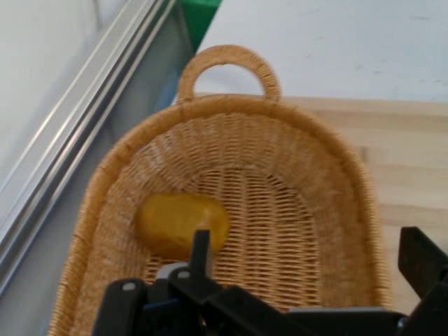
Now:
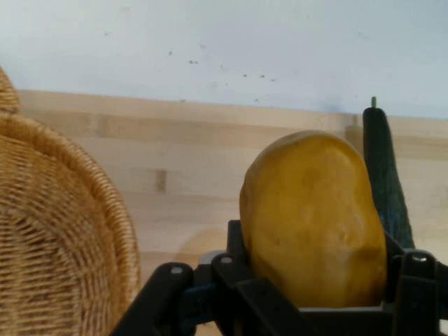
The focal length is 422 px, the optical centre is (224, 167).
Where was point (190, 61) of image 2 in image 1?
[375, 72]
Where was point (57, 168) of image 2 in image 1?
[301, 137]
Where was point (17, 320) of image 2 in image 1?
[276, 235]
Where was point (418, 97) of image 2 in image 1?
out of view
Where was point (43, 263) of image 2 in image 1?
[288, 201]
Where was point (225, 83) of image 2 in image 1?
[405, 86]
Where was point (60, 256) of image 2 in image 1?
[299, 198]
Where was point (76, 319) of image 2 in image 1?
[315, 237]
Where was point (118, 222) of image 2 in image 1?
[356, 162]
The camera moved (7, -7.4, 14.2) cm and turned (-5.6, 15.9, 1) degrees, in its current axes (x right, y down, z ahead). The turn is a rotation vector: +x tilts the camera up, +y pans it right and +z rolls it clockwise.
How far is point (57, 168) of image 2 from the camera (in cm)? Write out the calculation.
In image 1: (301, 137)
Lens distortion: small
Corrected for the turn = (301, 137) rotated by (5.6, -15.9, -1) degrees = (182, 95)
Disparity in x = 182 - 57 = 125 px
Pixels from centre = 182 - 224 = -42 px
Depth = (focal length * move right - pixels from centre * move ahead) / disparity = (422 * 7 - (-42) * 14.2) / 125 = (2954 - (-596.4)) / 125 = 3550.4 / 125 = 28.4 cm
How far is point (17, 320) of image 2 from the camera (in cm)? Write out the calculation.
In image 1: (276, 235)
Lens distortion: small
Corrected for the turn = (276, 235) rotated by (5.6, -15.9, -1) degrees = (159, 193)
Disparity in x = 159 - 17 = 142 px
Pixels from centre = 159 - 224 = -65 px
Depth = (focal length * move right - pixels from centre * move ahead) / disparity = (422 * 7 - (-65) * 14.2) / 142 = (2954 - (-923)) / 142 = 3877 / 142 = 27.3 cm
